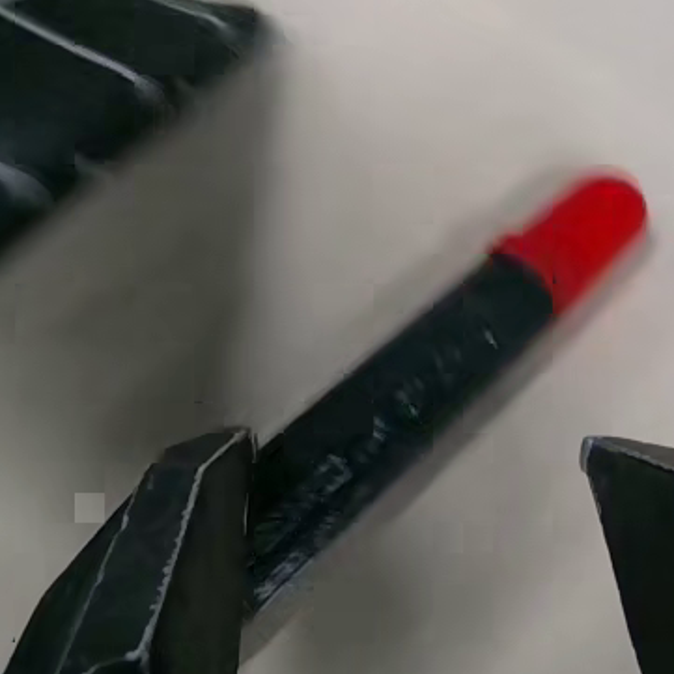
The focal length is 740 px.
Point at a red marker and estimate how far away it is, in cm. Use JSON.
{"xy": [325, 467], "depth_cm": 10.7}
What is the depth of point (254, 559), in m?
0.099
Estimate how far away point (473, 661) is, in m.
0.110
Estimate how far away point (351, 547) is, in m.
0.120
